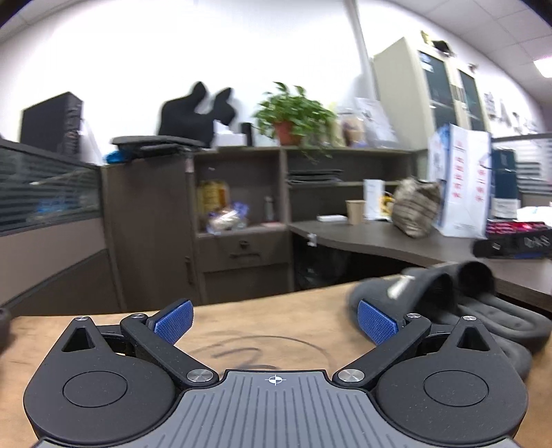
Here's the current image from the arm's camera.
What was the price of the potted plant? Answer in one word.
Unknown
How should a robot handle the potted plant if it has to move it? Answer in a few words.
Grip the pot, keep it upright.
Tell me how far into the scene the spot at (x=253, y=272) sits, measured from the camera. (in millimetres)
1151 mm
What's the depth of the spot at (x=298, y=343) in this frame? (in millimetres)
285 mm
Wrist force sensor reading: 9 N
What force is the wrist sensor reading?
The wrist force sensor reads 9 N.
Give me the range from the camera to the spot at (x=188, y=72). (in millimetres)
1237 mm
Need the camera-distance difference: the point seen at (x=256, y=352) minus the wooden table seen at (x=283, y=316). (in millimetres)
-86 mm
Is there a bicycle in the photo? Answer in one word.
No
